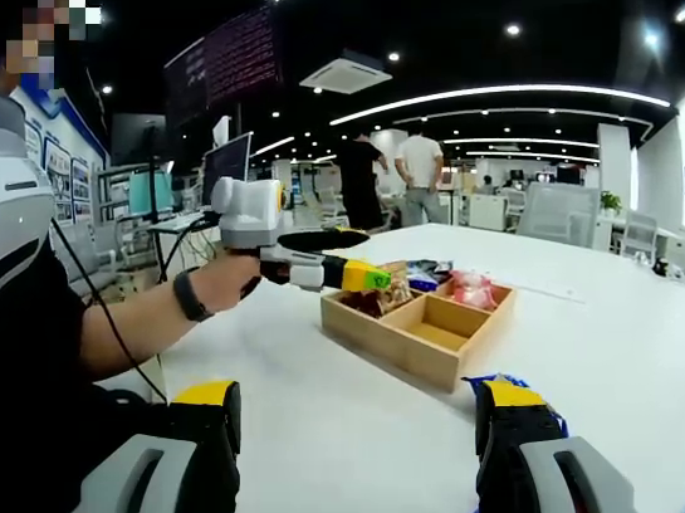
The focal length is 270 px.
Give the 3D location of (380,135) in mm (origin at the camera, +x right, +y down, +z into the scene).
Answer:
(772, -2599, 5204)

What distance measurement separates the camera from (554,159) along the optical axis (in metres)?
4.50

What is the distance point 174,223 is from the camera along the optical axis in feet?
2.42

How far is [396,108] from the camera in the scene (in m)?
4.77

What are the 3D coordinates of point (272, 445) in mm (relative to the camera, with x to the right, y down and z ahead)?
(-61, 155, 173)

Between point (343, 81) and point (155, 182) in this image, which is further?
point (343, 81)

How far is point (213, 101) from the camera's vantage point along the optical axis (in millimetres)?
729

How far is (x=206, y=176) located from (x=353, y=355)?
93.9 cm

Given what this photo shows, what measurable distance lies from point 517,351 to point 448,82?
4.49 metres

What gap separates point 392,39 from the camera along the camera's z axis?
233.6cm

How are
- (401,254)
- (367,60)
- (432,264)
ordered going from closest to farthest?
(432,264)
(401,254)
(367,60)

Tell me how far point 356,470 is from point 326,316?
225mm

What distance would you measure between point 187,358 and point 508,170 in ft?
21.37

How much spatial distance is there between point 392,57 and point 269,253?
3592mm

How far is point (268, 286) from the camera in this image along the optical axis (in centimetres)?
54.3

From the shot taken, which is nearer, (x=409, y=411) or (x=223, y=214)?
(x=409, y=411)

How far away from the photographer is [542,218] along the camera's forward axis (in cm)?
107.7

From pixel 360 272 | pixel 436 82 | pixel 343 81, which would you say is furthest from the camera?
pixel 436 82

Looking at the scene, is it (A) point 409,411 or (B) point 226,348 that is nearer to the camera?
(A) point 409,411

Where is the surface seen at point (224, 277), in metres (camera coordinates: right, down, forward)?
(-0.129, 0.022, 0.268)

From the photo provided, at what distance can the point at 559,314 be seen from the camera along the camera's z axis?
0.32m

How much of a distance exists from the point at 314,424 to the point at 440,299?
0.22 metres

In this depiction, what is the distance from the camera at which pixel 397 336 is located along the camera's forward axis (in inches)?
10.23
